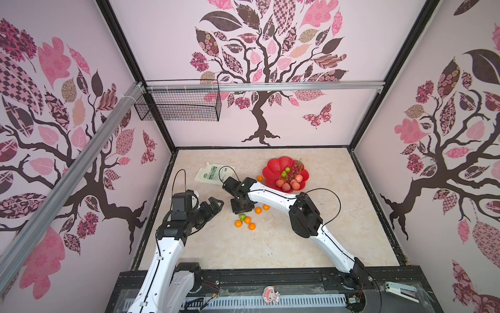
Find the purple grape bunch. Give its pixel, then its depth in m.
(297, 166), 1.058 m
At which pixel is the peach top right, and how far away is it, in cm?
(299, 178), 103.5 cm
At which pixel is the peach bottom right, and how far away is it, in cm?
(286, 186), 100.2 cm
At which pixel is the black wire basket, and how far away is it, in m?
(159, 100), 0.955 m
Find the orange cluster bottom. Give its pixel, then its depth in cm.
(251, 226), 88.4 cm
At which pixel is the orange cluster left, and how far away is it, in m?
(238, 223), 0.891 m
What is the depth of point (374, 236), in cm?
87.9
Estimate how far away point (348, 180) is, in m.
1.07
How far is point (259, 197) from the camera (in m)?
0.67
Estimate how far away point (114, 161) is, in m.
0.77
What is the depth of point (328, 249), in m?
0.63
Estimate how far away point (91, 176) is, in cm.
66.0
